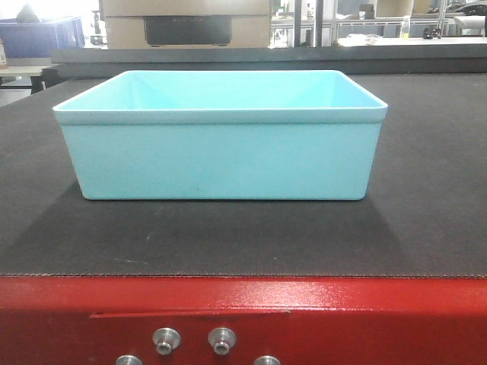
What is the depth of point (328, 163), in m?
0.37
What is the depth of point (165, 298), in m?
0.27
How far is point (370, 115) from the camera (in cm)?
34.6
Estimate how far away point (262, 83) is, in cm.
56.9
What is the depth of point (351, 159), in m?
0.37
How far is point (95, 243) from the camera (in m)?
0.33
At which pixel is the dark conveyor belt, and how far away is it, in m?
(422, 209), 0.376 m
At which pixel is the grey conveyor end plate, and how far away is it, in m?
(363, 61), 1.072 m
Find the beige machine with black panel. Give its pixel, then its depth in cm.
(128, 23), 109.7 cm
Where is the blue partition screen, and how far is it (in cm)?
(19, 39), 180.0 cm
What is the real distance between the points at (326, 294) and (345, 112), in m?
0.17
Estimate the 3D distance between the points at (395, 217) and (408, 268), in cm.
8.8
